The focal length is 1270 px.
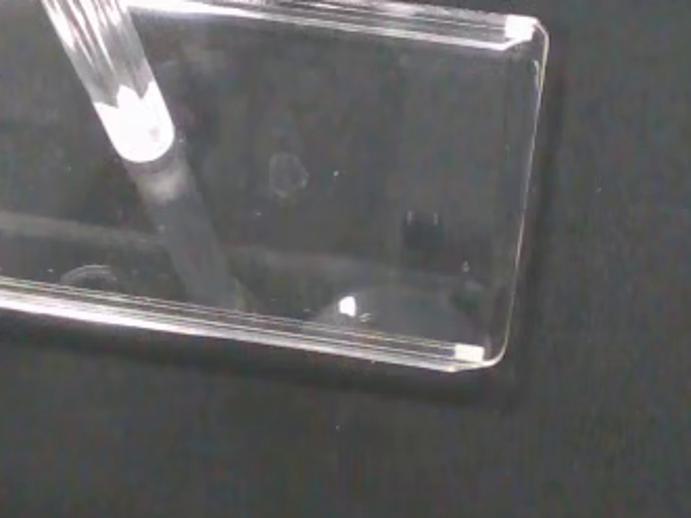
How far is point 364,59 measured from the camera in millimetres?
339

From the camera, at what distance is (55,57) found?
343 millimetres

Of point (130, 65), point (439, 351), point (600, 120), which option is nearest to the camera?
point (130, 65)

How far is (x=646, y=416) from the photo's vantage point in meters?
0.30

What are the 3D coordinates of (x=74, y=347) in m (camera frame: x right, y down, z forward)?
(-0.067, 0.022, 0.315)

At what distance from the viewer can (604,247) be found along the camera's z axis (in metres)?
0.32

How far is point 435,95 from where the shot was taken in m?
0.34

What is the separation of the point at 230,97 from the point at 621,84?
10.2 cm

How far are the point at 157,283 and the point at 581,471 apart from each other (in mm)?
114

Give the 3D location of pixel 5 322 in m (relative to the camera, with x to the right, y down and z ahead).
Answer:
(-0.084, 0.016, 0.318)

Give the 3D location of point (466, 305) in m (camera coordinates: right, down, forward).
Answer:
(0.030, 0.012, 0.314)

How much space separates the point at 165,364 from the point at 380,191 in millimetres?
70

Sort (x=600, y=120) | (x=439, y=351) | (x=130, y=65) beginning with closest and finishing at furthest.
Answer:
1. (x=130, y=65)
2. (x=439, y=351)
3. (x=600, y=120)

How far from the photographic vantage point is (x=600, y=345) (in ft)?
1.02

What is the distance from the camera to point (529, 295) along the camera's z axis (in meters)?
0.32

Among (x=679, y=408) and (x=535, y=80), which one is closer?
(x=679, y=408)

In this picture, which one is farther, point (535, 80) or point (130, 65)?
point (535, 80)

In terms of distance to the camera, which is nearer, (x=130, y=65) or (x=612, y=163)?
(x=130, y=65)

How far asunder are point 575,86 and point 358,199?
65mm

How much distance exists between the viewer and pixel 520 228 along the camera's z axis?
321 mm

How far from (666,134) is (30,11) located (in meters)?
0.17

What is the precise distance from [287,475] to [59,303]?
72 millimetres

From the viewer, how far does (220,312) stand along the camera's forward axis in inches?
12.44
